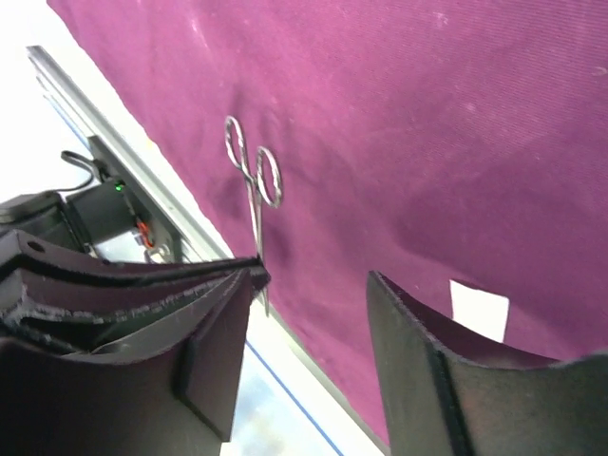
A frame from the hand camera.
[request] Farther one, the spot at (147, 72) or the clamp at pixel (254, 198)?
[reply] the spot at (147, 72)
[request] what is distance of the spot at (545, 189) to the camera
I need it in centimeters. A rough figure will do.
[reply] 11 cm
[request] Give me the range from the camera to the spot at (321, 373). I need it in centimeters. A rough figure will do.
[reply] 29 cm
